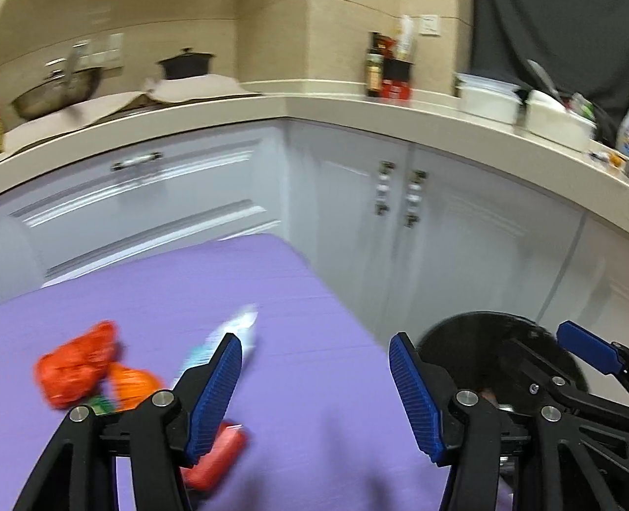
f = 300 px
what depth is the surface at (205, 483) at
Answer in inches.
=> Approximately 5.2in.
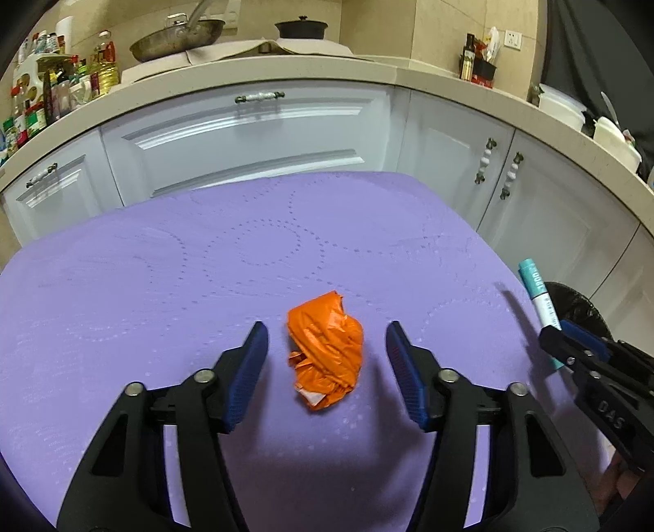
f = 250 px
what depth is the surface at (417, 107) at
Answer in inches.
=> Approximately 22.9in.
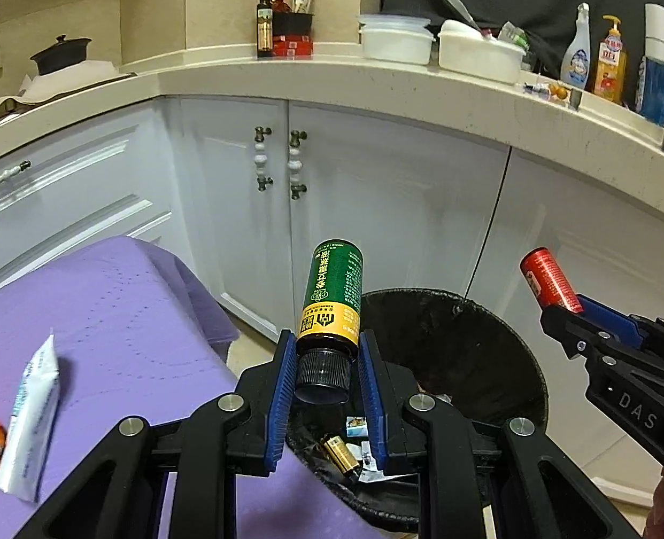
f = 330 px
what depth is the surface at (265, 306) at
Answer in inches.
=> Approximately 32.6in.
